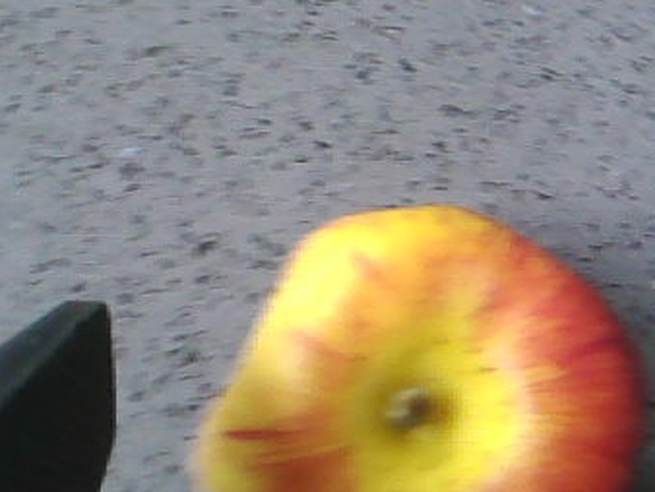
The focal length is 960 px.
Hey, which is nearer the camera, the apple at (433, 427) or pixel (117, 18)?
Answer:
The apple at (433, 427)
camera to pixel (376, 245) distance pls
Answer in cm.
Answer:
14.3 centimeters
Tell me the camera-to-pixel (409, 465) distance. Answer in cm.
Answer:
13.8 centimeters
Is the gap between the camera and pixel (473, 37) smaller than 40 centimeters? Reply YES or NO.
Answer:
YES
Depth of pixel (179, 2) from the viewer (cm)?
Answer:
22.7 centimeters
